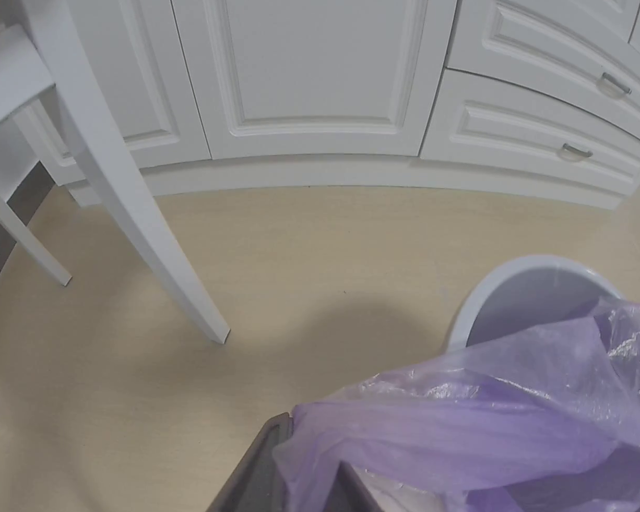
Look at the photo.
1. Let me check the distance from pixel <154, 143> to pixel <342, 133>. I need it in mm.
347
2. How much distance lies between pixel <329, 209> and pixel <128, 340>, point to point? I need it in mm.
431
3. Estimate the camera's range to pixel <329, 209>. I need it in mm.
535
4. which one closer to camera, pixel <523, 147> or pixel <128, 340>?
pixel <128, 340>
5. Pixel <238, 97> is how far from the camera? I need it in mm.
400
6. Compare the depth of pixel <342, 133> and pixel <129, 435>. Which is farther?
pixel <342, 133>
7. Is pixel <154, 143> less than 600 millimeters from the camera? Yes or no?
yes
